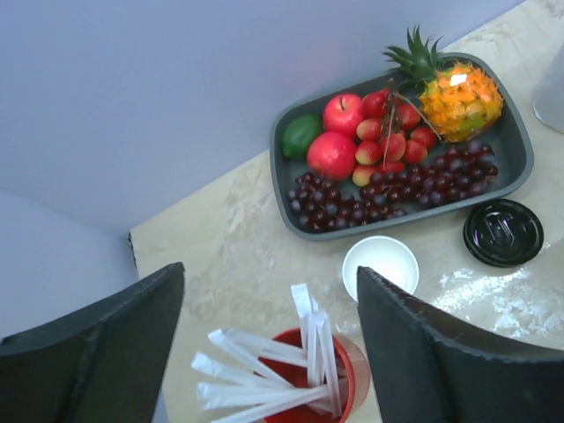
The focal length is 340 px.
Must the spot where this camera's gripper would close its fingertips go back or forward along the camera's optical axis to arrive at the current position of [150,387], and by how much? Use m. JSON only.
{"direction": "back", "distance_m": 0.039}

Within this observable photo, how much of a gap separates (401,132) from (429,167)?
0.238ft

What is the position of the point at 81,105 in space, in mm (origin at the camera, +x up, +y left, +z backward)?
(146, 276, -455)

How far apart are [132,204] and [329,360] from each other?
0.480 m

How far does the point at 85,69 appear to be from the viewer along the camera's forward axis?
0.421 metres

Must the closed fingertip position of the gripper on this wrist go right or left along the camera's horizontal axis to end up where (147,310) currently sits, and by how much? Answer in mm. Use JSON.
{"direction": "left", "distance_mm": 35}

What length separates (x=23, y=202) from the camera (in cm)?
53.3

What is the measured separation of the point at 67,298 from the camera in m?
0.515

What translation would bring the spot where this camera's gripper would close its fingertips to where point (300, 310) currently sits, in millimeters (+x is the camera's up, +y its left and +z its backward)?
(-64, -19, -166)

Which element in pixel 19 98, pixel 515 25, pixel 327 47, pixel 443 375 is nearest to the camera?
pixel 443 375

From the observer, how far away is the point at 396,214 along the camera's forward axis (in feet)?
1.652

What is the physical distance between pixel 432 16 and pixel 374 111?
0.200 m

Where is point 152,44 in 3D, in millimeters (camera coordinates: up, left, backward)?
(213, 170, -427)

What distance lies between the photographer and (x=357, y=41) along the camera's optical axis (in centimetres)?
53.6

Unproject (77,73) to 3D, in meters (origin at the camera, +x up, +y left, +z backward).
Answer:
(0.174, 0.261, -0.421)

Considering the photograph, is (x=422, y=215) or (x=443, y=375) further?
(x=422, y=215)

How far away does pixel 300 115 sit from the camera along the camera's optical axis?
1.927 ft

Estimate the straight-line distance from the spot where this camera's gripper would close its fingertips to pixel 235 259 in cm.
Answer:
45.1

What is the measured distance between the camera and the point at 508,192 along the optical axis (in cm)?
42.8

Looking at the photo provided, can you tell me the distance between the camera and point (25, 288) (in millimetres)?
461

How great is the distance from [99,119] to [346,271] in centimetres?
39.9

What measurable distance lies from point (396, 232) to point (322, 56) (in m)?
0.295

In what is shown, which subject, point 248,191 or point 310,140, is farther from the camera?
point 248,191

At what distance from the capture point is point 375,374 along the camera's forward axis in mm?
113

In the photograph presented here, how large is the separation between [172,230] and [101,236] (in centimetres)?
14.1

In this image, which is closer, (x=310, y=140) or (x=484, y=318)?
(x=484, y=318)

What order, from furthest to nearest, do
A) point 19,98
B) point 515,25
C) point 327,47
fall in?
1. point 515,25
2. point 327,47
3. point 19,98
